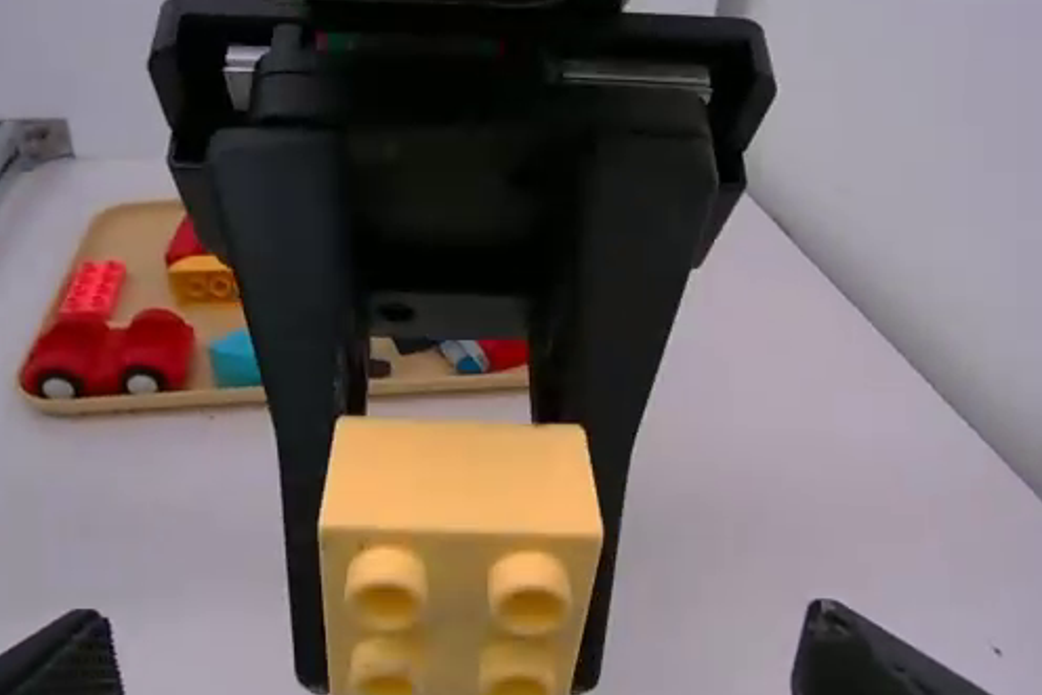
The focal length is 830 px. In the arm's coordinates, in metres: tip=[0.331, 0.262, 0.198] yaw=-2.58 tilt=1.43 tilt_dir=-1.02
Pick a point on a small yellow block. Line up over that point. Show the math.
Small yellow block: pixel (461, 490)
Going straight down, the gripper lands at: (453, 651)
Offset right in the picture ≈ 0.000 m
Offset up in the picture ≈ 0.012 m
Picture right, in the arm's axes = (cos(yaw), sin(yaw)) = (cos(-2.58), sin(-2.58)) = (-0.846, -0.533)
Picture up, in the arm's axes = (-sin(yaw), cos(yaw)) = (0.533, -0.846)
Move = offset right · picture right + offset up · picture up = 0.000 · (-0.846, -0.533) + 0.012 · (0.533, -0.846) = (0.006, -0.010) m
New position = tip + move = (0.331, 0.262) + (0.006, -0.010) = (0.337, 0.252) m
Length of the move = √(0.006² + (-0.010)²) = 0.012 m
Lined up to begin with (within 0.02 m)? 0.012 < 0.02, so yes
